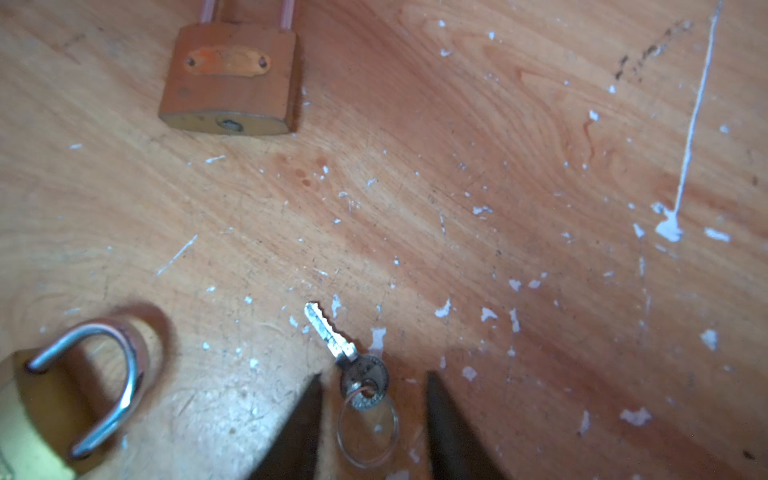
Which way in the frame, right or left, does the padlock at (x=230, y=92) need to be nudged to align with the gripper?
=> Right.
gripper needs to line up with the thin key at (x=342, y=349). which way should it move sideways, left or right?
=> Left.
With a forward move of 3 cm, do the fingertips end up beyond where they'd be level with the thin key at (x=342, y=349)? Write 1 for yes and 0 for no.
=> 1
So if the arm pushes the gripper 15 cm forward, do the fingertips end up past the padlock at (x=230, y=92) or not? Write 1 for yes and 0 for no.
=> 1
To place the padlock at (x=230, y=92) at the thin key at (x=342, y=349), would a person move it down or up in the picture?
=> Down.
